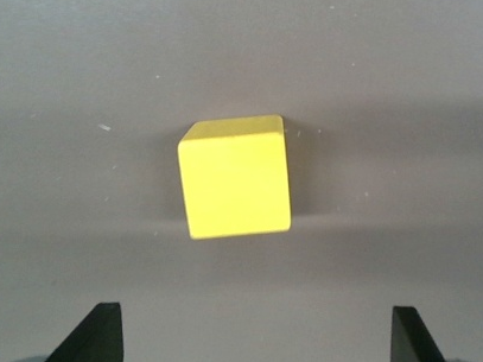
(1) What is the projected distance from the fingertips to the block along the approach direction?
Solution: about 5.8 centimetres
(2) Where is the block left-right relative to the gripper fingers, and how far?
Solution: 1.5 centimetres to the left
